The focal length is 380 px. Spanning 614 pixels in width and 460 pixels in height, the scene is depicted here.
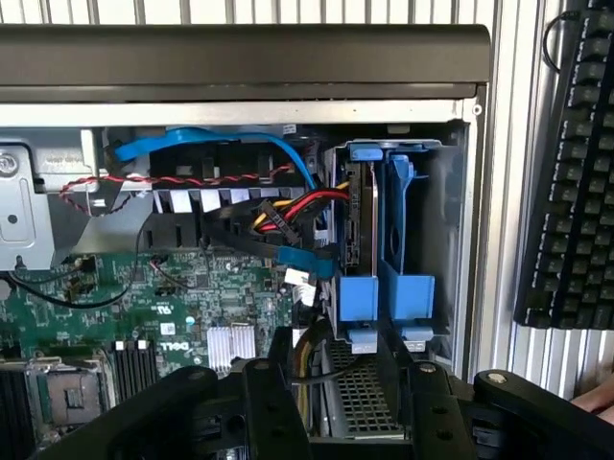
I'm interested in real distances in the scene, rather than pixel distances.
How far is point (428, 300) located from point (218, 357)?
226 mm

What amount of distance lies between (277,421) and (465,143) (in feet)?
0.56

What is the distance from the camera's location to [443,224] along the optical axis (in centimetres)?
23.6

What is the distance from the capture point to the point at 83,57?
176 mm

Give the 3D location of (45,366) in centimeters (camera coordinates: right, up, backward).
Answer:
(-24.9, -12.7, -35.6)

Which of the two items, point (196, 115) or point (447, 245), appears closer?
point (196, 115)

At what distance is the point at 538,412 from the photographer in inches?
3.36

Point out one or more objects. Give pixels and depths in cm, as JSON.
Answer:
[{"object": "black keyboard", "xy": [572, 173], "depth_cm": 33.4}, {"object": "disk", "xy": [358, 217], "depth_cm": 21.3}]

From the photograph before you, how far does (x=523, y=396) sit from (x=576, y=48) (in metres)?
0.37

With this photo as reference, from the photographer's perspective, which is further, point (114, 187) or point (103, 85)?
point (114, 187)

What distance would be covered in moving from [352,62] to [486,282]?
0.981ft

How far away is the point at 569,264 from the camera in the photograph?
0.35m

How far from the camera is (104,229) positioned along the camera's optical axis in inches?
13.84

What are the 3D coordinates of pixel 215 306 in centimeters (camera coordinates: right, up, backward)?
(-8.7, -6.9, -36.0)

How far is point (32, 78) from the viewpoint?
0.579ft

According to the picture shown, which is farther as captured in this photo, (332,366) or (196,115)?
(332,366)

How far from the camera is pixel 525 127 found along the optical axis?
365mm

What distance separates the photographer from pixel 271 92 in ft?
0.60
